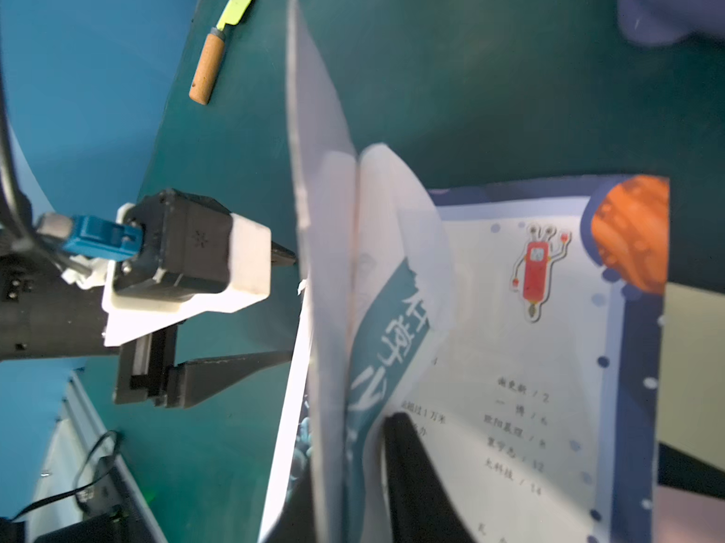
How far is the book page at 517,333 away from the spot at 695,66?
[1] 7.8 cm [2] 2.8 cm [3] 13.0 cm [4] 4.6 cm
3
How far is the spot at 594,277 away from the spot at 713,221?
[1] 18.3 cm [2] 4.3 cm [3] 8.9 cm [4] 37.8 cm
2
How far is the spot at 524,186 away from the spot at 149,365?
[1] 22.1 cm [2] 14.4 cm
1
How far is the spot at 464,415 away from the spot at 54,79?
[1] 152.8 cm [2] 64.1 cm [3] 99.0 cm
2
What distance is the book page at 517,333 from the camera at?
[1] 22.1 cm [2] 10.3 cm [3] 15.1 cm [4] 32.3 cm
3
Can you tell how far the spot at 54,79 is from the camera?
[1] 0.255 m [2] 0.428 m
2
